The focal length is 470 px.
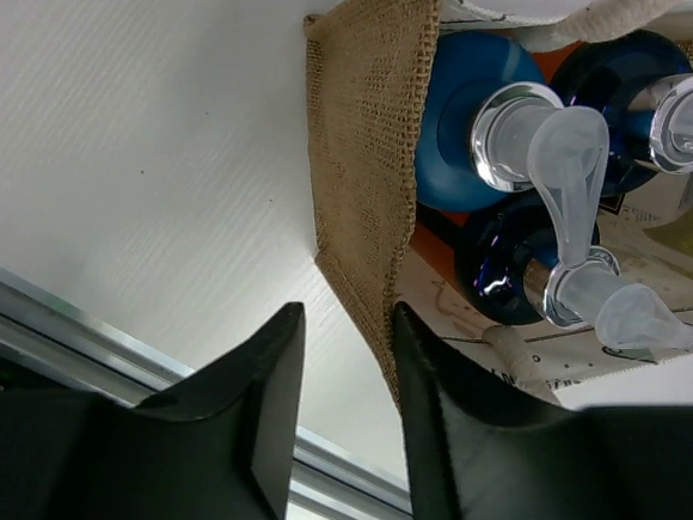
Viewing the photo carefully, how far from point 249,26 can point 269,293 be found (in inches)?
6.18

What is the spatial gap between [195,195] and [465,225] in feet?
0.543

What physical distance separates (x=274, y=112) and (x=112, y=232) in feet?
0.381

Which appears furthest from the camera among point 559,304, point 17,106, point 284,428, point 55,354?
point 55,354

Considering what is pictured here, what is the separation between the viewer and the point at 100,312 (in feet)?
0.928

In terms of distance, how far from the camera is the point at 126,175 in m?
0.258

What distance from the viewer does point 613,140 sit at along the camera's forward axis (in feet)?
0.489

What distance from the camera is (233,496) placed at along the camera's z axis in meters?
0.066

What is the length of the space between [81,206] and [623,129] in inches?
10.29

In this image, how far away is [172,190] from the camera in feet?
0.873

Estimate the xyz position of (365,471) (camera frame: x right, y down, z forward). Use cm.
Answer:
(1.5, 17.3, 38.2)

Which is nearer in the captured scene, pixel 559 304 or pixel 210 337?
pixel 559 304

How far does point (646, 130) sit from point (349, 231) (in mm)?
120

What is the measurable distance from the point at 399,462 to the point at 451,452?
353 mm

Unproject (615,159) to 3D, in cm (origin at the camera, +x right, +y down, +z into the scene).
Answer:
(8.9, -3.3, 15.4)

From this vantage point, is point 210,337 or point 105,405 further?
point 210,337

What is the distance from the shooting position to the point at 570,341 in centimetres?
18.5

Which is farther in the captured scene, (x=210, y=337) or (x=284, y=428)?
(x=210, y=337)

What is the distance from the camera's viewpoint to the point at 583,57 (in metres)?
0.152

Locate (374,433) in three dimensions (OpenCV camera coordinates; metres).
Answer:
(0.022, 0.136, 0.367)

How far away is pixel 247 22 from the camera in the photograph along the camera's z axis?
0.243m

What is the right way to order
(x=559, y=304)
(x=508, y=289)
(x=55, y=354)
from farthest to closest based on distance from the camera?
(x=55, y=354) > (x=508, y=289) > (x=559, y=304)

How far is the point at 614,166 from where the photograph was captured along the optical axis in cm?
15.7
